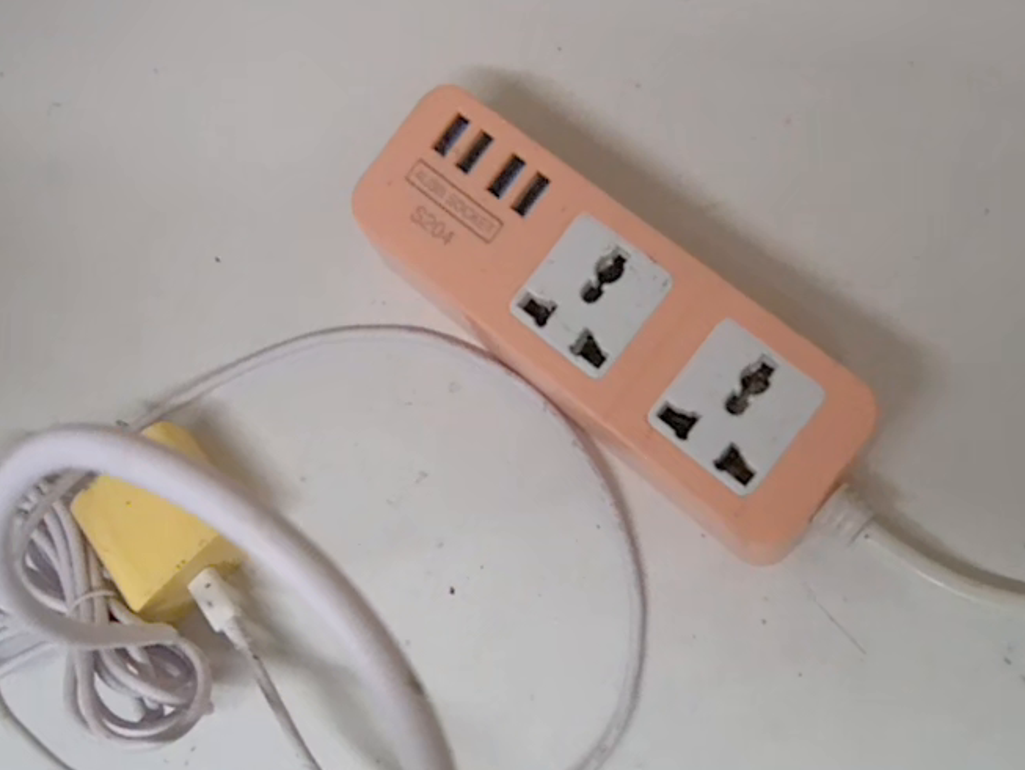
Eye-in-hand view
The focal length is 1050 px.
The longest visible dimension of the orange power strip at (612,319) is 15.6 centimetres.
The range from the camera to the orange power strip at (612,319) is 28.7 centimetres.
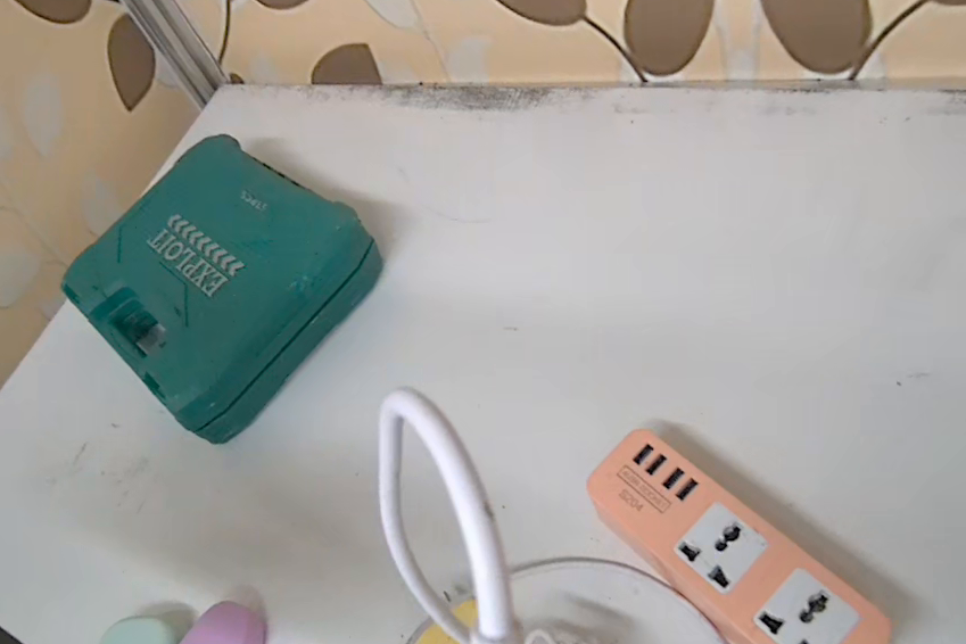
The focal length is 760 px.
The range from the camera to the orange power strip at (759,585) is 36.5 centimetres.
